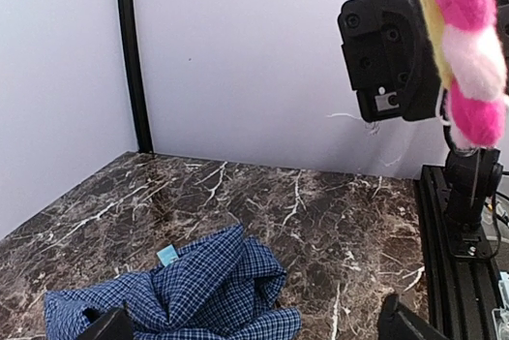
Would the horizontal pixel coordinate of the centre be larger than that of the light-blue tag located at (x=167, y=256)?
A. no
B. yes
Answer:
B.
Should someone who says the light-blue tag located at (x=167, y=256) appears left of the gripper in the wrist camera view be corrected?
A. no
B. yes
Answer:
A.
